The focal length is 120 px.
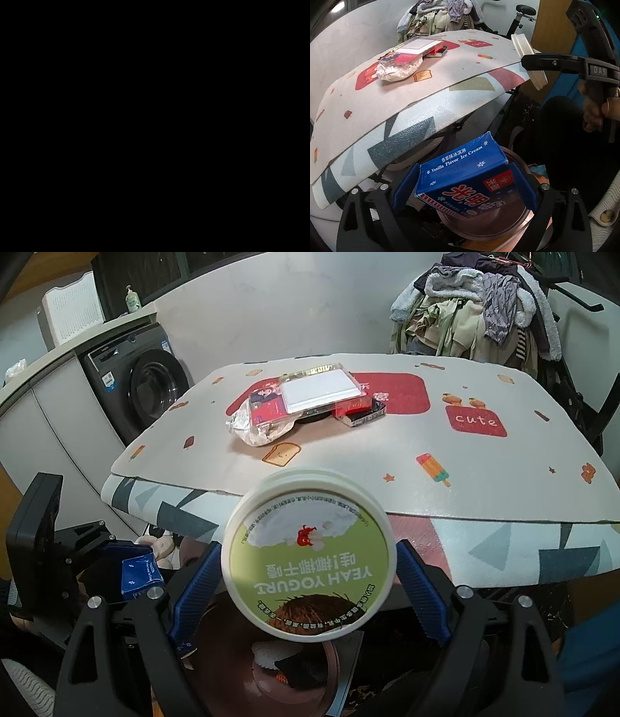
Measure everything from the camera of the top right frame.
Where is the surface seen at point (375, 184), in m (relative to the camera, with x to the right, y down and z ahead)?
(-0.528, 0.326, 0.504)

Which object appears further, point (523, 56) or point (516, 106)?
point (516, 106)

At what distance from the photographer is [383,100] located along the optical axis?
7.44 inches

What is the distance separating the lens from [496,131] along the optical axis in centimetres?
76.3

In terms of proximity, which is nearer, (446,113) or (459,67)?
(446,113)

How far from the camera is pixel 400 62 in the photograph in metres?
0.190

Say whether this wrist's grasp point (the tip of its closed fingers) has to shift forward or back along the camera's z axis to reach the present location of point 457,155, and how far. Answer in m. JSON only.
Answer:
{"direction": "back", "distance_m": 0.019}

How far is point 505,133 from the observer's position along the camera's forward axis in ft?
2.465

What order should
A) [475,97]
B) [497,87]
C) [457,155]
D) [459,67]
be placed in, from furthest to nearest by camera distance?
[459,67] > [497,87] > [475,97] > [457,155]

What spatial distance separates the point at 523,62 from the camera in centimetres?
10.4

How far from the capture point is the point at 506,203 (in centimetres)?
12.3

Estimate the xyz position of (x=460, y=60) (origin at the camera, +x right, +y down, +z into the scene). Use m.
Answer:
(-0.011, -0.177, 0.272)

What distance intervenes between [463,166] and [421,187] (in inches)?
1.79

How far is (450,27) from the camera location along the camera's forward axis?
0.650 metres

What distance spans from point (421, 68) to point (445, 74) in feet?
0.240

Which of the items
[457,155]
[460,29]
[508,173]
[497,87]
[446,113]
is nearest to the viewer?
[508,173]

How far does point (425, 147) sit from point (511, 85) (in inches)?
14.49

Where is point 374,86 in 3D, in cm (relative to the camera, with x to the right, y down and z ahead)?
(-22.1, -10.4, 21.9)

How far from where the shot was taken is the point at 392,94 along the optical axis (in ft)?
0.647

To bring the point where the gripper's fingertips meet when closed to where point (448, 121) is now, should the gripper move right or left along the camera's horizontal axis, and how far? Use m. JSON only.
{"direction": "left", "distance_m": 0.023}

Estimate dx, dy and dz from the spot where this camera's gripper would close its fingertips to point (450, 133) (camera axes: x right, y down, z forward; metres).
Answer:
(-0.049, -0.020, 0.294)

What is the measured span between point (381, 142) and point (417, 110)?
0.076 metres

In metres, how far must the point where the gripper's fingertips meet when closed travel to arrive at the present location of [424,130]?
0.074

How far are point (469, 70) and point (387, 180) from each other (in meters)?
0.512

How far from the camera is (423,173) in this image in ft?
0.361

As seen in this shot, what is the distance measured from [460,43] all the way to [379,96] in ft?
1.139

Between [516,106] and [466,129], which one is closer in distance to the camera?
[466,129]
